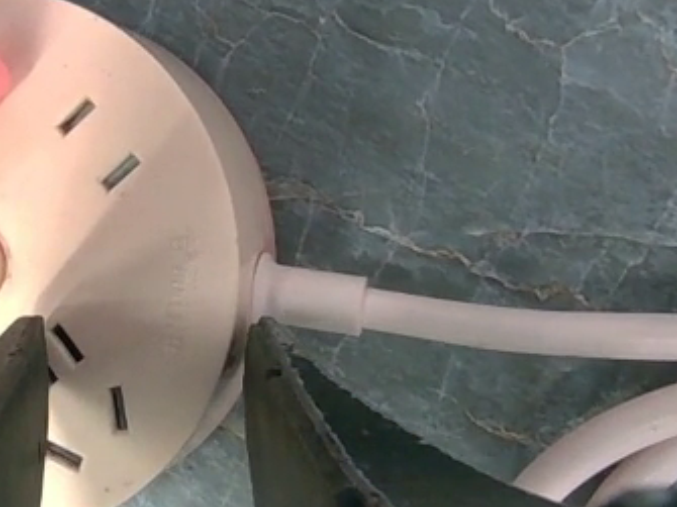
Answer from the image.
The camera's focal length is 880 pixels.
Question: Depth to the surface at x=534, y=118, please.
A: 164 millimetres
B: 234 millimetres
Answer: A

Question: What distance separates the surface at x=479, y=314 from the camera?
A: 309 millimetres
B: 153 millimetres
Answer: B

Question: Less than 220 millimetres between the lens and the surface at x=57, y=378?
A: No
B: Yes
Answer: B

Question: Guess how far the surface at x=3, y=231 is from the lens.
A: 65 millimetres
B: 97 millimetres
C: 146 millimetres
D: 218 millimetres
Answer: C

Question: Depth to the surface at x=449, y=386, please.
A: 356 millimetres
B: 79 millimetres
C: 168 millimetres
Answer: C

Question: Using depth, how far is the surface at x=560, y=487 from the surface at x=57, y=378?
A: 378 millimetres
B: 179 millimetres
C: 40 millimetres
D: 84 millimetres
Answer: D

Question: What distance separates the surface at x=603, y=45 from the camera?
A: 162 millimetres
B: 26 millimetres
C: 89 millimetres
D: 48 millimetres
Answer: A

